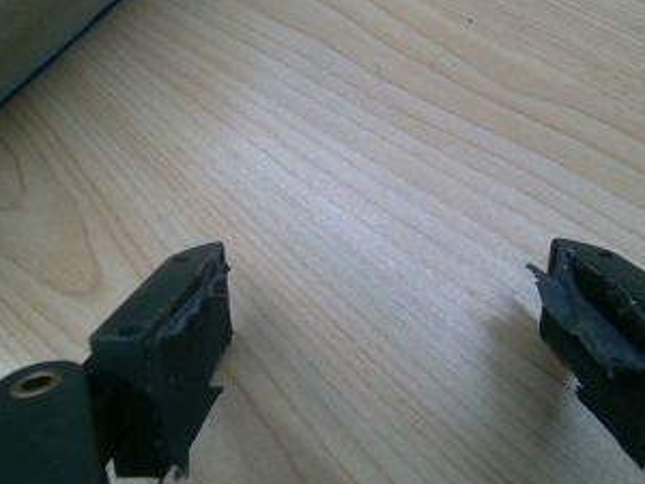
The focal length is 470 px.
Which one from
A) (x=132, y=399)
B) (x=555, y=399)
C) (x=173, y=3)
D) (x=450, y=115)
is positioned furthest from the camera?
(x=173, y=3)

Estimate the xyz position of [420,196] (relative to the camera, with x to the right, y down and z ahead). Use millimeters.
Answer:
(26, -12, 122)

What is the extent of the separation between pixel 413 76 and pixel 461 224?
0.180 ft

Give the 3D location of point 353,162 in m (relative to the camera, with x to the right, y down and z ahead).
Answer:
(0.009, -0.022, 0.128)

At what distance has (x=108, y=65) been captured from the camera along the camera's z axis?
0.152m

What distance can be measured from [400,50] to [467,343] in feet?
0.319

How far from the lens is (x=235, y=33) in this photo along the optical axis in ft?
0.517

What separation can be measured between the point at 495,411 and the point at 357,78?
10.2 centimetres

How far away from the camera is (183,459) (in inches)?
2.74

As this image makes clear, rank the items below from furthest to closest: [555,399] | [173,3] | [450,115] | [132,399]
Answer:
[173,3] → [450,115] → [555,399] → [132,399]

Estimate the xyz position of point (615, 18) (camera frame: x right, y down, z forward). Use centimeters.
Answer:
(10.1, -7.7, 15.4)

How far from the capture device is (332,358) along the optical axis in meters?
0.102

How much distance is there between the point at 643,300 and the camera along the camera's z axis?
63 millimetres

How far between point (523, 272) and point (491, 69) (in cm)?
7.1

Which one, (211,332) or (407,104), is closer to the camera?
(211,332)

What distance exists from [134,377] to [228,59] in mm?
118

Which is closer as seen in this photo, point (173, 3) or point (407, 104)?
point (407, 104)

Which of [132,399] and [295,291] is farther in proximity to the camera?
[295,291]

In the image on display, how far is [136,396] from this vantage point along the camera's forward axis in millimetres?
63

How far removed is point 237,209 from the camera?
122 mm

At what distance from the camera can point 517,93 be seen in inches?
5.45

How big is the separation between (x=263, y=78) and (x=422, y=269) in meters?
0.079

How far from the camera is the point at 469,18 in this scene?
0.515 ft
